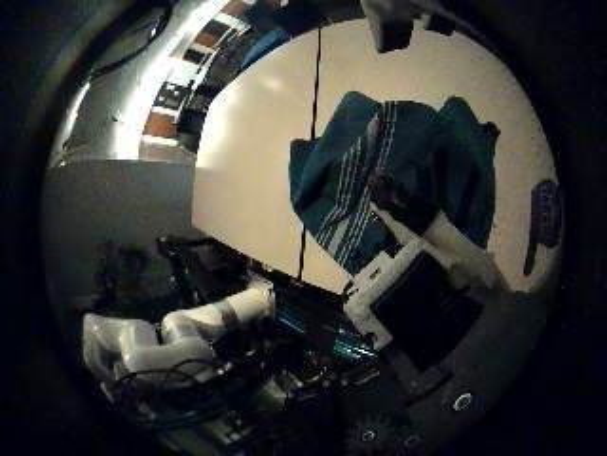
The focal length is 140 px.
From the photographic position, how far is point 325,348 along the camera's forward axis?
0.321 metres

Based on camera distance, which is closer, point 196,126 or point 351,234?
point 351,234

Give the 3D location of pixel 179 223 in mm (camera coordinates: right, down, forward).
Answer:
(-1673, -19, 1578)

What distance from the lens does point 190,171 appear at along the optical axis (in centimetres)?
148.2

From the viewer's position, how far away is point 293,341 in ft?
1.363

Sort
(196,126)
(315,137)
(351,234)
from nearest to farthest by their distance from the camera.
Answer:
(351,234) → (315,137) → (196,126)

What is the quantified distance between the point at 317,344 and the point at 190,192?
2120 mm

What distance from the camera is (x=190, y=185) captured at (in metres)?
1.550

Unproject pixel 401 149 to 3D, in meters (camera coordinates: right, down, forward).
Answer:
(0.117, -0.089, 0.136)

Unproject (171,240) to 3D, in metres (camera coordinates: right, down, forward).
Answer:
(-0.972, 0.117, 0.830)

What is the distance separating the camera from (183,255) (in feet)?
2.148

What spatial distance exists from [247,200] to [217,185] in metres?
0.249

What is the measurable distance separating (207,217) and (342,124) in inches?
26.18

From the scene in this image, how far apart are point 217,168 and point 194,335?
0.595 meters

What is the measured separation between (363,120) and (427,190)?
11.4cm

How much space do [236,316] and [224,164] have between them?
1.713 ft

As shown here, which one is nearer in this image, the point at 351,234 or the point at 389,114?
the point at 389,114

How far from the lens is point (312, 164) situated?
186 mm

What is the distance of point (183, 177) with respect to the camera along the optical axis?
4.684ft

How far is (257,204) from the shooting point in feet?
1.209

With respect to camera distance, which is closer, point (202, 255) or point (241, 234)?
point (241, 234)

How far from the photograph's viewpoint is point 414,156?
0.419ft

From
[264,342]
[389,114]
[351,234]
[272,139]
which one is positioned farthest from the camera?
[264,342]
